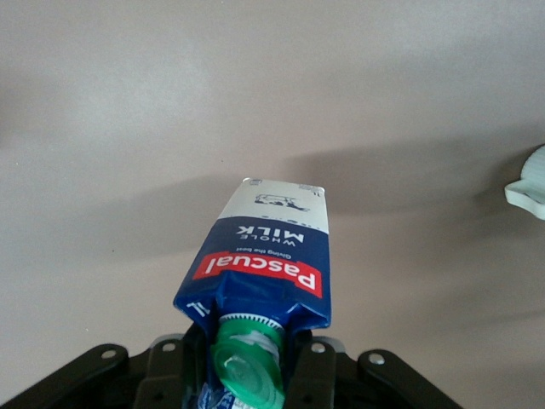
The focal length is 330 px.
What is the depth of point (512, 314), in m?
0.480
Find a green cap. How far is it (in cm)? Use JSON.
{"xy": [247, 370], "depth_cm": 11.9}
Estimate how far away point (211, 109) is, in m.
0.389
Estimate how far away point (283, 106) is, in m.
0.385
